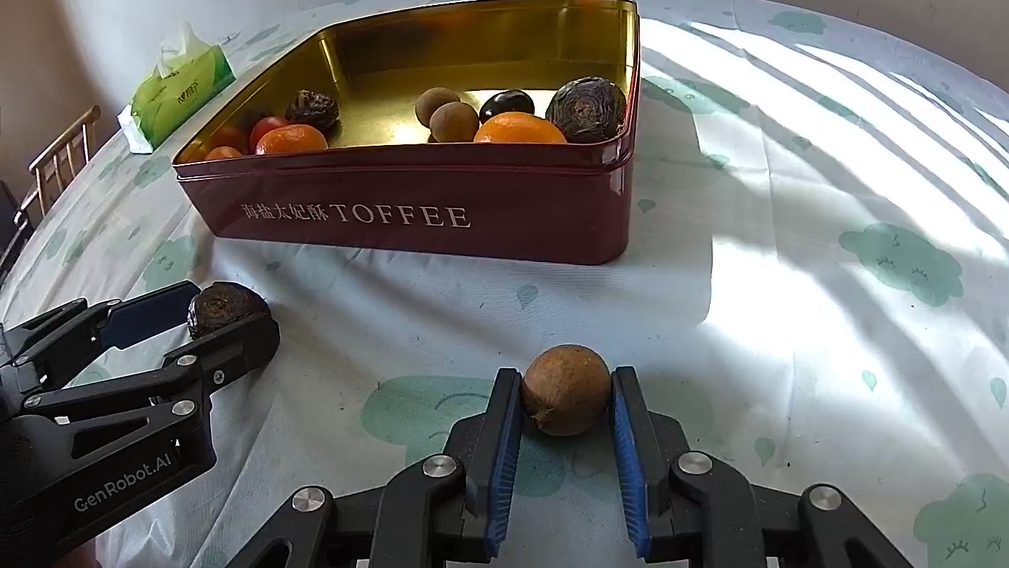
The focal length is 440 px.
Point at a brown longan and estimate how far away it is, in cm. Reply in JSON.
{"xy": [566, 389], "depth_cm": 10.7}
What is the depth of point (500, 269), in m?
0.162
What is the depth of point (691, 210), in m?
0.178
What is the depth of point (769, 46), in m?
0.304
